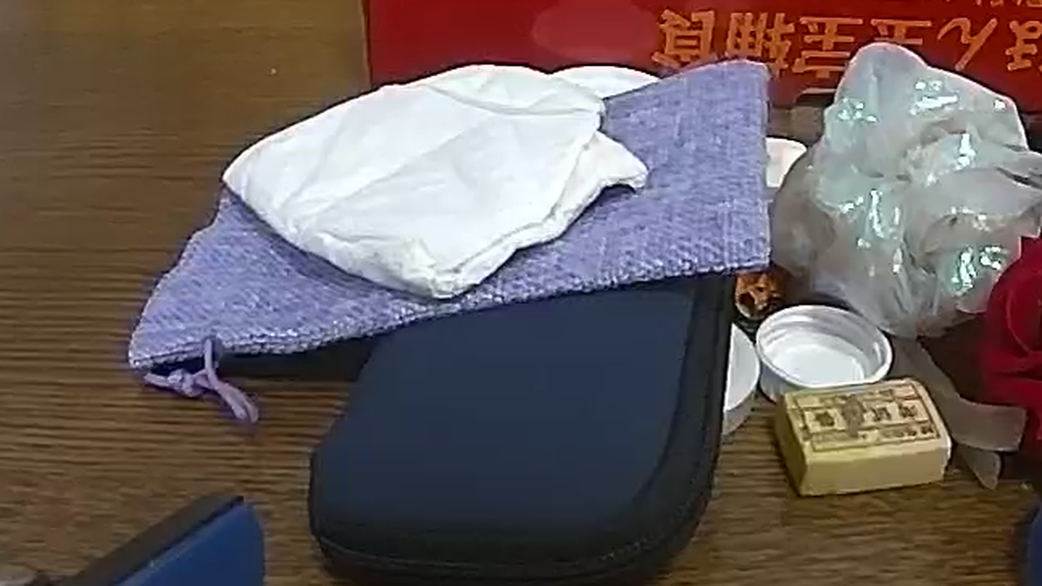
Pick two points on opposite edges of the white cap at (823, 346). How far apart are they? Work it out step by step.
Real size ≈ 2.8 cm
Edges: (761, 353), (888, 339)
Size in the image = √((888 − 761)² + (353 − 339)²) = 128 px
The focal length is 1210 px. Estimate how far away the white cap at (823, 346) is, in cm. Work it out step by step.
Depth = focal length × real size ÷ size in the image = 1210 × 2.8 ÷ 128 = 26.5 cm
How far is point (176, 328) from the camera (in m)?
0.25
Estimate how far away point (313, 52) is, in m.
0.40
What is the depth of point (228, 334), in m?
0.24
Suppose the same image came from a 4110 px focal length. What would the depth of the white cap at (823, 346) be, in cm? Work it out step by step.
Depth = focal length × real size ÷ size in the image = 4110 × 2.8 ÷ 128 = 89.9 cm
